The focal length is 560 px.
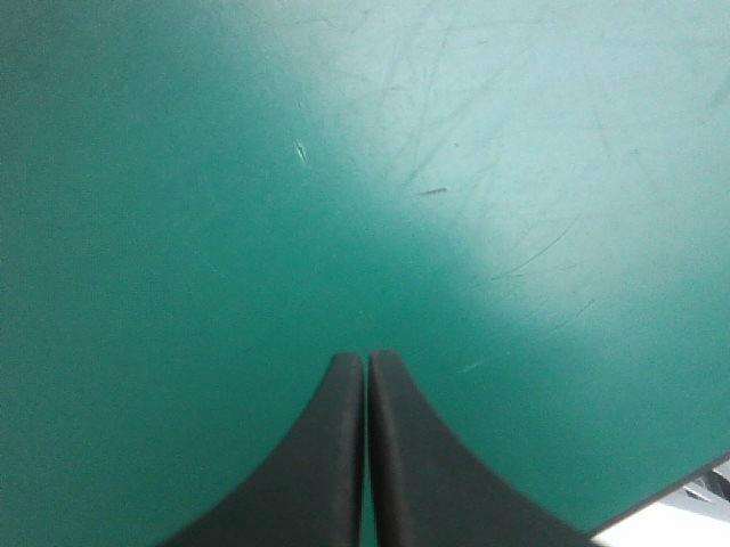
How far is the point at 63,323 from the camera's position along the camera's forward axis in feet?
0.718

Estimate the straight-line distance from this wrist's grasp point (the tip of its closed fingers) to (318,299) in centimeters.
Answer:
9.2

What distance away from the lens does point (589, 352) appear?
204 mm

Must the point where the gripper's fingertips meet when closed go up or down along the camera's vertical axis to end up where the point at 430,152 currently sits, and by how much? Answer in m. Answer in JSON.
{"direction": "up", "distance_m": 0.065}

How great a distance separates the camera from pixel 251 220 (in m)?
0.211

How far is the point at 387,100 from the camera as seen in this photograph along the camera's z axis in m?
0.204

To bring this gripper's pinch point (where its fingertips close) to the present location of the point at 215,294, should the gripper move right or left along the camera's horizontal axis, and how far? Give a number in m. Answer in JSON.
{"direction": "left", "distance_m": 0.056}

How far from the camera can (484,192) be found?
0.668 feet

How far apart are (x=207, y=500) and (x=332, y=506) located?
0.176 meters

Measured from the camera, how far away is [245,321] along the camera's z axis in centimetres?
21.2

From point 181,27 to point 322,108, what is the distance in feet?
0.200

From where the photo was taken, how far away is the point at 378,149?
206 mm

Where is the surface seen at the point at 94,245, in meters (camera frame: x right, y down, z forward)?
(-0.102, 0.000, 0.217)

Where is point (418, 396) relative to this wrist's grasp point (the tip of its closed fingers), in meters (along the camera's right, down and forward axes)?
(0.008, -0.006, -0.024)

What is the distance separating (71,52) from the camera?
0.708 feet

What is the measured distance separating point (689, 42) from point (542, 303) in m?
0.102

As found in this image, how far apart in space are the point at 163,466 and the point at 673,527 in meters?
0.203

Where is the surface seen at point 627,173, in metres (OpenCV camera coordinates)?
(0.094, -0.025, 0.199)

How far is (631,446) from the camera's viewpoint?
20.5cm

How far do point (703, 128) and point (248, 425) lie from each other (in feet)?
0.638

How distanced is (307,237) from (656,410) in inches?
5.52

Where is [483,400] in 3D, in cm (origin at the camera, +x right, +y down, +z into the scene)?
(4.5, 5.7, 20.7)
